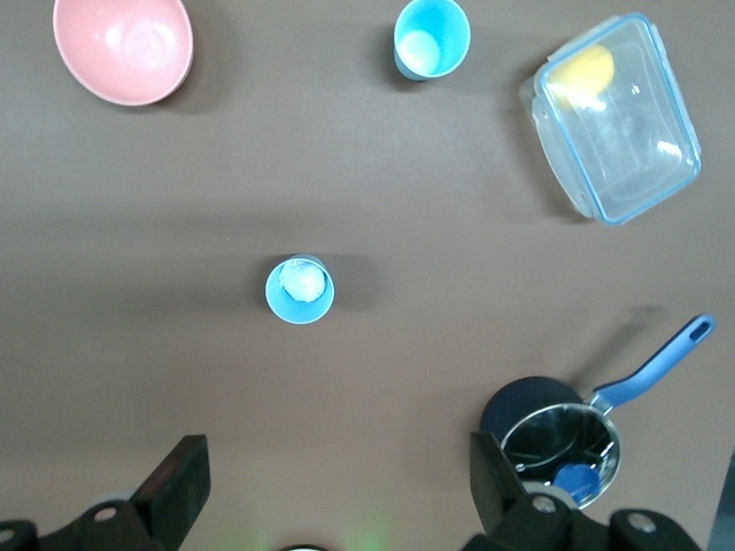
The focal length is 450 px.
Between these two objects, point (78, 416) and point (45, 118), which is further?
point (78, 416)

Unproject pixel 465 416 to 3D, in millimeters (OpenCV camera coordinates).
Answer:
(138, 201, 643)

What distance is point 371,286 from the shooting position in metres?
0.584

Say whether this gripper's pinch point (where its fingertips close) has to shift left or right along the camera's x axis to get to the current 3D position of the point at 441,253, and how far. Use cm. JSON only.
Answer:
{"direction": "right", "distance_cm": 10.3}

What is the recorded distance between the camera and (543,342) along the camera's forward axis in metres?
0.622

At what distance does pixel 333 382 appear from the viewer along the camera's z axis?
0.615 m

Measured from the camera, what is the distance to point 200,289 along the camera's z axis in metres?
0.568

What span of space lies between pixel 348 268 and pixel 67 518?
551 millimetres

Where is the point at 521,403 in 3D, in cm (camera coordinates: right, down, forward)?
(20.0, 16.6, 58.3)

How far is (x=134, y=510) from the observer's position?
110mm

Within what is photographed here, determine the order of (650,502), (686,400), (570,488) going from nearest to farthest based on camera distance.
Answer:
(570,488), (686,400), (650,502)

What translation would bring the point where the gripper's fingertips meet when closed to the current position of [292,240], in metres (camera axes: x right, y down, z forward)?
(-0.088, -0.106, 0.398)

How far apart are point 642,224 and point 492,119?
251 millimetres

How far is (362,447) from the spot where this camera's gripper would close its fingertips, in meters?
0.515

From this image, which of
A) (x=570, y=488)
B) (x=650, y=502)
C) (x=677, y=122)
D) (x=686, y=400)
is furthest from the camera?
(x=650, y=502)

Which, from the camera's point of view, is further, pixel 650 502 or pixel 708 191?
pixel 650 502

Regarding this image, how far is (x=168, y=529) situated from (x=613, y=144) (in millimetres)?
568

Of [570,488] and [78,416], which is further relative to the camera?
[78,416]

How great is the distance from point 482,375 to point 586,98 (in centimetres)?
37.6

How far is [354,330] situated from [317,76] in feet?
1.044

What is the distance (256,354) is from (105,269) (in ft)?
0.711

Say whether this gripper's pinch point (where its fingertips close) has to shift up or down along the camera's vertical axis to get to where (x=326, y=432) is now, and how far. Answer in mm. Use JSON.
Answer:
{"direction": "down", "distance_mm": 161}

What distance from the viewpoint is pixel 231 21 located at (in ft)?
1.622

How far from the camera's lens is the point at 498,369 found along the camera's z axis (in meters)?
0.627

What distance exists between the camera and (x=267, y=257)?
1.853ft

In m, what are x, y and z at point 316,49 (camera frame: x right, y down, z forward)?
(-0.062, -0.262, 0.508)

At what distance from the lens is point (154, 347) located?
1.910 ft
